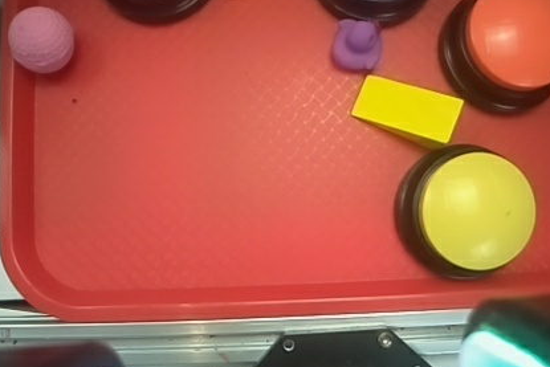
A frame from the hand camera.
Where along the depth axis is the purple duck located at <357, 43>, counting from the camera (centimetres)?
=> About 27.1cm.
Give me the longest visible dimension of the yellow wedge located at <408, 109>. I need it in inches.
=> Around 2.6in, longest side.
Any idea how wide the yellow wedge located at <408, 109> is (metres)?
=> I'd put it at 0.033m.
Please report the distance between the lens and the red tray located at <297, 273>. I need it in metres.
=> 0.286m, roughly.
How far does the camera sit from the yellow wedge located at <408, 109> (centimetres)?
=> I'd say 27.7cm.
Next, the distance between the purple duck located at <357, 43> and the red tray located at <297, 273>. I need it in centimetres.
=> Looks like 15.1cm.
